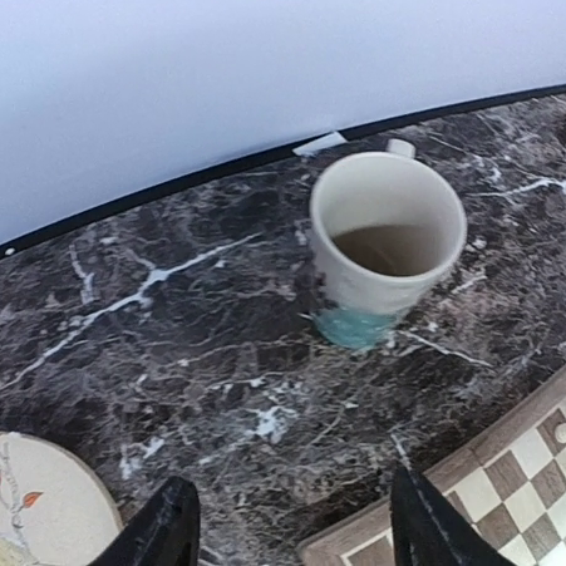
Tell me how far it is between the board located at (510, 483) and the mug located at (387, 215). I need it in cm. 22.2 cm
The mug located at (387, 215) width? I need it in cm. 11.4 cm
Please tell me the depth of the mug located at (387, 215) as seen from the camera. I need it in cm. 29.7 cm
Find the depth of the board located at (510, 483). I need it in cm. 26.2 cm
